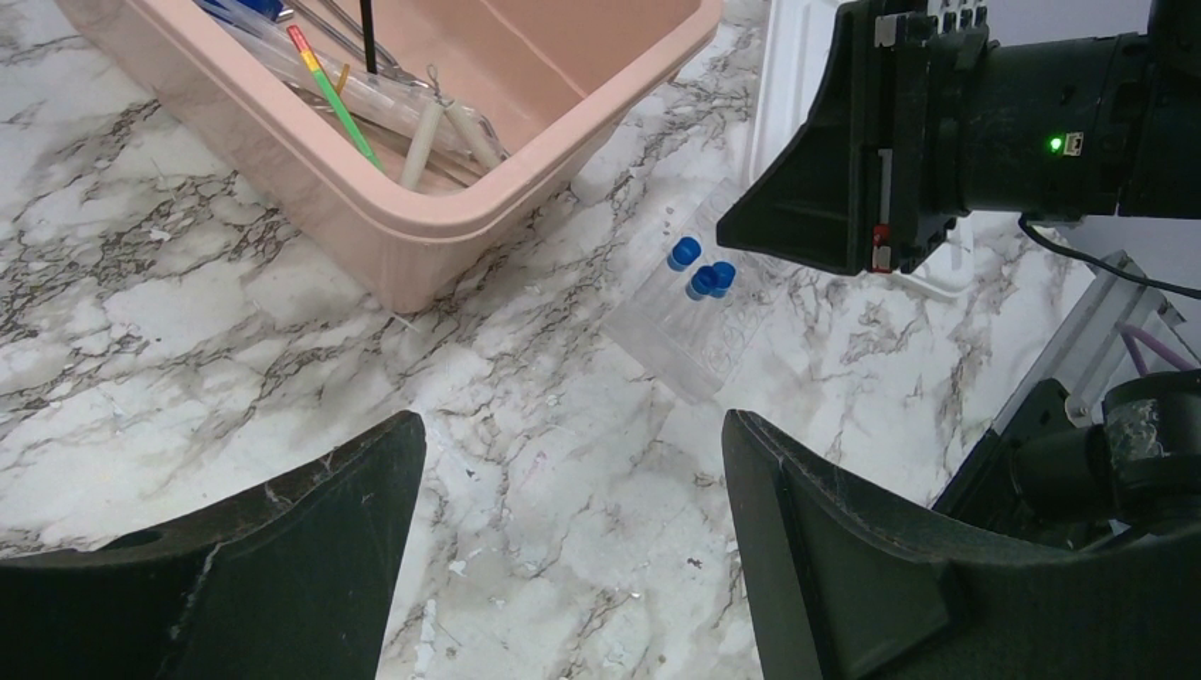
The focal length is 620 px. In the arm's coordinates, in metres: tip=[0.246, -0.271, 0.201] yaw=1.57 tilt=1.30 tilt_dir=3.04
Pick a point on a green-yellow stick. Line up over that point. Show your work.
Green-yellow stick: pixel (339, 106)
Going straight down, the gripper lands at: (461, 524)
Gap right in the image ≈ -0.088 m
Gap up in the image ≈ 0.195 m
Image right, in the arm's axes = (cos(yaw), sin(yaw)) = (cos(1.57), sin(1.57)) = (0.001, 1.000)
Image up, in the arm's axes = (-sin(yaw), cos(yaw)) = (-1.000, 0.001)
Move = gap right × image right + gap up × image up = -0.088 × (0.001, 1.000) + 0.195 × (-1.000, 0.001) = (-0.195, -0.088) m
New position = tip + move = (0.246, -0.271) + (-0.195, -0.088) = (0.051, -0.359) m
Distance to move = √((-0.195)² + (-0.088)²) = 0.214 m
Lined up to begin with (within 0.02 m)? 0.214 ≥ 0.02, so no
